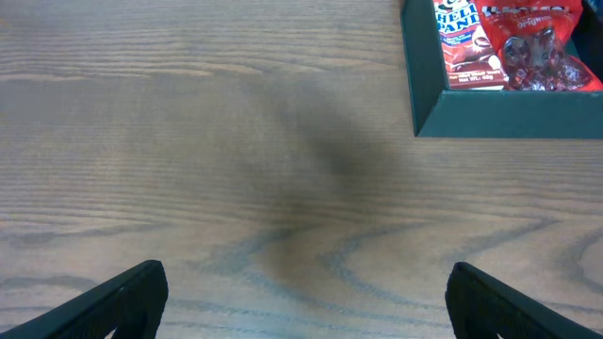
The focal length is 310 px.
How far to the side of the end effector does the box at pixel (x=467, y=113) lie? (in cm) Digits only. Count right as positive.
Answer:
+14.8
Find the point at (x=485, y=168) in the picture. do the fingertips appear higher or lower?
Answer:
lower
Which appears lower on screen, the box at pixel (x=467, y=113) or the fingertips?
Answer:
the fingertips
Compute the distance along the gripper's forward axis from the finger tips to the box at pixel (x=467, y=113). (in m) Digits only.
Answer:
0.198
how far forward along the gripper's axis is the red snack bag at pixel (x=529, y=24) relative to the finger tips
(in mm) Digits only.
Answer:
279
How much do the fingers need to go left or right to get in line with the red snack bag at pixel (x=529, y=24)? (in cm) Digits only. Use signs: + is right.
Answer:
+23.4
